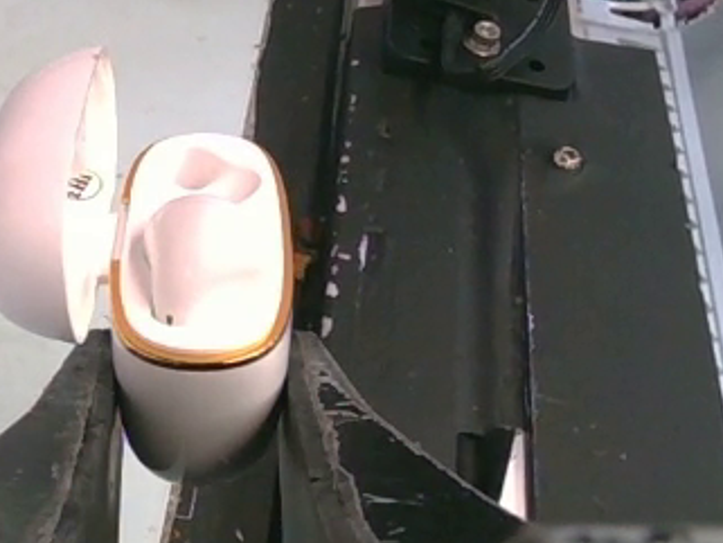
Query: Distance of pixel (212,190) from the lens? No need to be exact.
Result: Roughly 12 centimeters from the viewpoint.
Query: What depth would a depth sensor at the camera report for pixel (433,183)? No need to be exact.
Result: Looks like 32 centimeters.
Query: What's the distance from my viewpoint to pixel (676,208)? No need to be exact.
Result: 34 centimeters from the camera.
Query: Give me the range from the camera to pixel (658,413). No need to be exact.
Result: Roughly 29 centimeters from the viewpoint.
